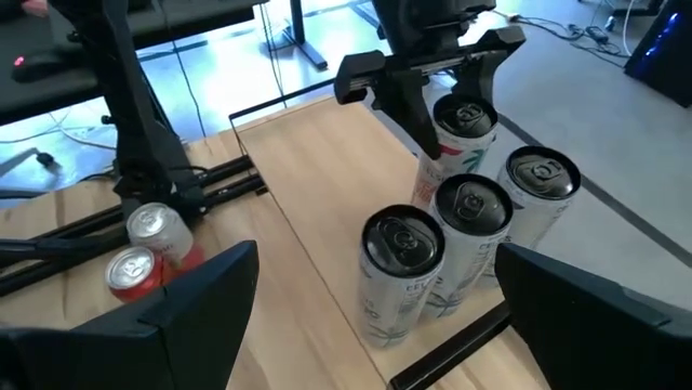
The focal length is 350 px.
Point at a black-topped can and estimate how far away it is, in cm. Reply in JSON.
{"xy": [539, 177], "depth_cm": 26.0}
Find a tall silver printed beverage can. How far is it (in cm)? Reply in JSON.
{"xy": [402, 239], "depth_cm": 22.8}
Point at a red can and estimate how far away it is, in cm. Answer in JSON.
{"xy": [135, 265], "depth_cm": 41.2}
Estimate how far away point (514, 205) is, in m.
0.262
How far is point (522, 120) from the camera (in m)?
2.077
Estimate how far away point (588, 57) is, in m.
2.503
